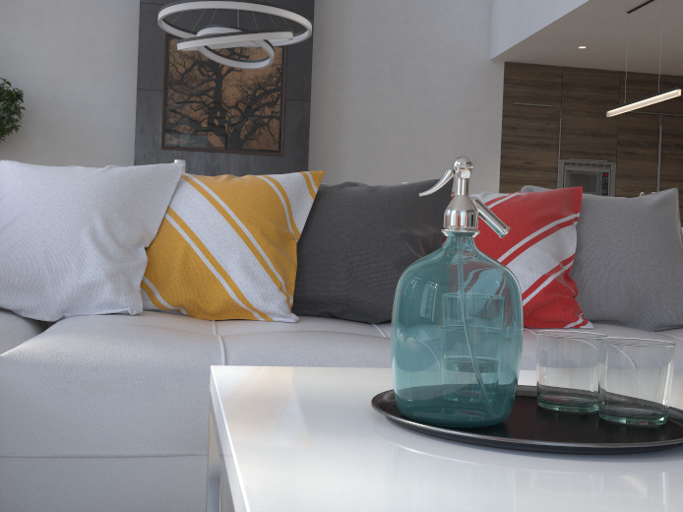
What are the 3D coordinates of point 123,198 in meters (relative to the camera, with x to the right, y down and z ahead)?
(-0.56, -0.15, 2.23)

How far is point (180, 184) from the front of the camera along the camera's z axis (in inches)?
92.9

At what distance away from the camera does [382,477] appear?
2.10 feet

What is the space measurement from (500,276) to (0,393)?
104 cm

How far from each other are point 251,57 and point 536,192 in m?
5.48

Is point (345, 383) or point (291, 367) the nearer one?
point (345, 383)

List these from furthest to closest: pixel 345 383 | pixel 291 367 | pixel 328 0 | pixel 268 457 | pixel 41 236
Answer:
1. pixel 328 0
2. pixel 41 236
3. pixel 291 367
4. pixel 345 383
5. pixel 268 457

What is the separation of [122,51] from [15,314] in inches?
236

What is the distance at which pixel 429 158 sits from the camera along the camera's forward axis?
325 inches

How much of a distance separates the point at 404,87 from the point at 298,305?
621 centimetres

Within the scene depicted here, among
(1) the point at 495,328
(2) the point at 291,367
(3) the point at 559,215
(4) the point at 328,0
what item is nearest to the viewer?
(1) the point at 495,328

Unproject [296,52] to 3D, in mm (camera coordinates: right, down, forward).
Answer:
(-394, -1787, 7691)

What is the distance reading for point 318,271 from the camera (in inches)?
89.4

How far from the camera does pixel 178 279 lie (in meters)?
2.17

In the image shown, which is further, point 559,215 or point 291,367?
point 559,215

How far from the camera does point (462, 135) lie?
831 cm

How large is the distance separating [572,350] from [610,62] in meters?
7.91

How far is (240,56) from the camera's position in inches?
299

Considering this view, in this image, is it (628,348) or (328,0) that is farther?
(328,0)

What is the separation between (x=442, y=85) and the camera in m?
8.27

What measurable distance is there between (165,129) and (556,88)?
376 cm

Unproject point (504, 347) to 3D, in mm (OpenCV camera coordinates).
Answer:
(153, 86, 820)

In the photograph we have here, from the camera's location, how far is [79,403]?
1539 millimetres
